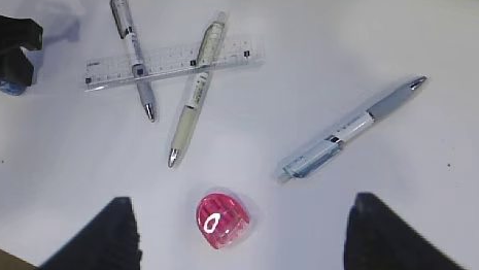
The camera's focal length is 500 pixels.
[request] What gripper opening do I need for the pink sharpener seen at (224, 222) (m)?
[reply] Approx. 0.041 metres
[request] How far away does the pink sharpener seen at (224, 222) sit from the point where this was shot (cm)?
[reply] Approx. 40.4 centimetres
